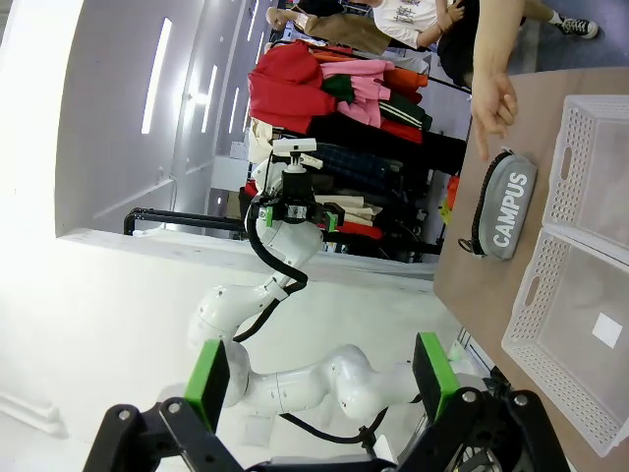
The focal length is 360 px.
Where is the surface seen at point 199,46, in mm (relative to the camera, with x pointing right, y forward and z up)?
(-1399, 3586, 2301)

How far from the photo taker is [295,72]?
1578 millimetres

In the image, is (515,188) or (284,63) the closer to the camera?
(515,188)

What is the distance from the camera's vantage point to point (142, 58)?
230.8 cm

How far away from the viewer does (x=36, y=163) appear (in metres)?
1.528

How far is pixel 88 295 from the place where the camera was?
1.772 metres

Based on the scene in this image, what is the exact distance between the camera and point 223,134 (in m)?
5.733

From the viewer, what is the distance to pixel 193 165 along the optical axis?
456.7 cm

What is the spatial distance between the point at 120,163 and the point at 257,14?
14.522 ft

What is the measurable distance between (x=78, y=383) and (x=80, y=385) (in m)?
0.019

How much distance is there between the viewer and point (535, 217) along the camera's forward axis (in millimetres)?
581

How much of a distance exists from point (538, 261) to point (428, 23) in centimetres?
152.0

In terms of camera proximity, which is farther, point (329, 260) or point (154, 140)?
point (154, 140)

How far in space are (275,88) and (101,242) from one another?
1281 millimetres

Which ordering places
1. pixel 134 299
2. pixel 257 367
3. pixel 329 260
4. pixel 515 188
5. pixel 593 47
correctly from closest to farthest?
pixel 515 188 → pixel 593 47 → pixel 134 299 → pixel 257 367 → pixel 329 260

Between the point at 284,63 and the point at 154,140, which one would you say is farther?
the point at 154,140

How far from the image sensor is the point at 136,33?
2.075 metres

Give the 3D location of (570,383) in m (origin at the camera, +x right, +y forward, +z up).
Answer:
(0.379, 0.412, -0.210)

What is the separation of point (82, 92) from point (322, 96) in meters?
1.431

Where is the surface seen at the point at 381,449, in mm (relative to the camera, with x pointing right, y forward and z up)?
(228, 1121, -742)

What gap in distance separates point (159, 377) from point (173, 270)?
73.3cm

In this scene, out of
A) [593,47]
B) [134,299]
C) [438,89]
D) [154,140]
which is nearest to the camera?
[593,47]

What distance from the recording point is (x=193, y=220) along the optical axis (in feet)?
6.718
